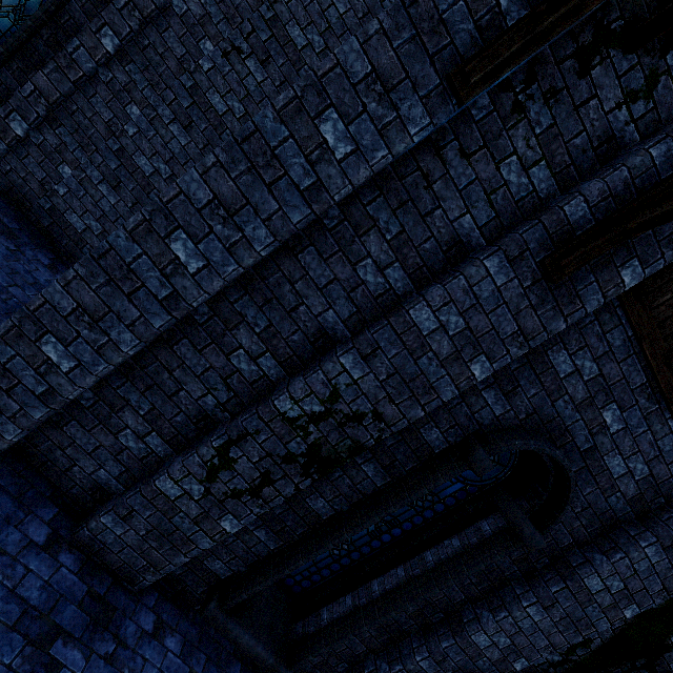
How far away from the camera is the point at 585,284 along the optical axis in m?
2.92

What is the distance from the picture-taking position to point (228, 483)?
11.0ft

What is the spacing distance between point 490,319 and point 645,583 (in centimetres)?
388

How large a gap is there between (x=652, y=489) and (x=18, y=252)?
9083mm

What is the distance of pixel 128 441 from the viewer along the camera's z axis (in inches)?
139

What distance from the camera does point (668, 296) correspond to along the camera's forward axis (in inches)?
128

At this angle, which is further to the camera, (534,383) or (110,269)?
(534,383)

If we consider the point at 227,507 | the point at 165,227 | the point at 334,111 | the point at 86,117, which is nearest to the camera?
the point at 334,111

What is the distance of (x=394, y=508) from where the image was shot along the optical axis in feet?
11.6

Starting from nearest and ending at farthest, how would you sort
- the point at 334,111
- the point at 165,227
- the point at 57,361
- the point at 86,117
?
the point at 334,111 → the point at 165,227 → the point at 57,361 → the point at 86,117

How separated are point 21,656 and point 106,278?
3152 mm

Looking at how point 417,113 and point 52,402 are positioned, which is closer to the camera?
point 417,113

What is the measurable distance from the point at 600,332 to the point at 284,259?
10.5 feet

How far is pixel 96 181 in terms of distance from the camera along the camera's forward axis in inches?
218

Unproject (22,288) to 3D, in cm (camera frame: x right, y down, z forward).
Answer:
(-446, -68, 478)

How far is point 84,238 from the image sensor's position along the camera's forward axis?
5.78 meters

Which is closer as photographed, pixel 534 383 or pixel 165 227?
pixel 165 227

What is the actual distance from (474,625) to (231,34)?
344 inches

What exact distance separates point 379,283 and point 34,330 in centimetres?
303

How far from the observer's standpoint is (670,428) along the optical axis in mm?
3688

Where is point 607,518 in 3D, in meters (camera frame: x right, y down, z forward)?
(3.23, 2.17, 4.01)

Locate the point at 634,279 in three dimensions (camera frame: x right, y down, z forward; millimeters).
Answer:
(2589, -498, 2922)

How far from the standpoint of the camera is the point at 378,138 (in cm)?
256
